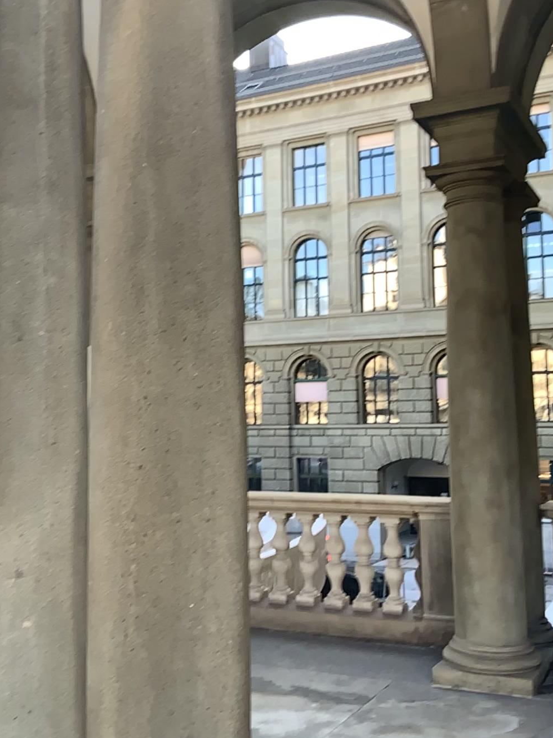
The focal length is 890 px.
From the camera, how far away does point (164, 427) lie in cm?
215

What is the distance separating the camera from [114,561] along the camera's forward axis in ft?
6.81

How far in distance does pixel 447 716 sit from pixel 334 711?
1.91 ft

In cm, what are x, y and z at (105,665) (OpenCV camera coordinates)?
(-38, 67, 201)

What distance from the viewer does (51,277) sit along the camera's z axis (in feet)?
5.62

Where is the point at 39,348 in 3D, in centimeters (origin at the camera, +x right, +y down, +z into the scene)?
(-44, -4, 165)

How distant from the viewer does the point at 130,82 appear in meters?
2.20

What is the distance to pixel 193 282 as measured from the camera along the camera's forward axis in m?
2.21

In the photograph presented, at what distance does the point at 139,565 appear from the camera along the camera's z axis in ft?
6.89

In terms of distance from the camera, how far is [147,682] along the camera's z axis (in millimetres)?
2111

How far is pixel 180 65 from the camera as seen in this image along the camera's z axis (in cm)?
224

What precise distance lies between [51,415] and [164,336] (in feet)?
1.72

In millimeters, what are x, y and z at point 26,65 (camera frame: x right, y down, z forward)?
(-471, -573, 1638)

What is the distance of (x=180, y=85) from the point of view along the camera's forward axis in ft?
7.33
